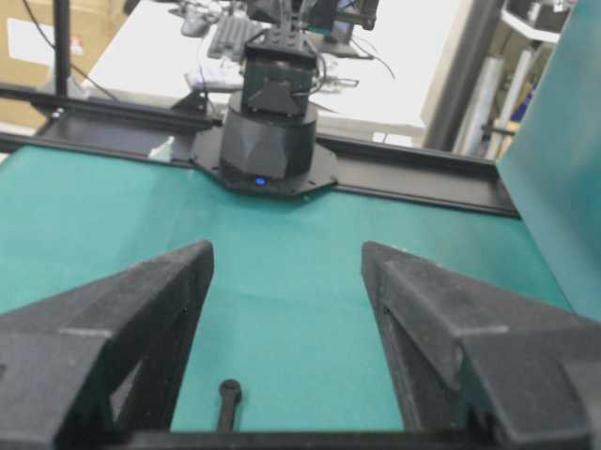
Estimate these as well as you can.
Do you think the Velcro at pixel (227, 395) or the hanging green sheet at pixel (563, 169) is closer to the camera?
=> Velcro
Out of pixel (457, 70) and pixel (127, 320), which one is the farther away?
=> pixel (457, 70)
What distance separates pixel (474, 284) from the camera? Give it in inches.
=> 4.5
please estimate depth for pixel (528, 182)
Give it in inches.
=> 34.3
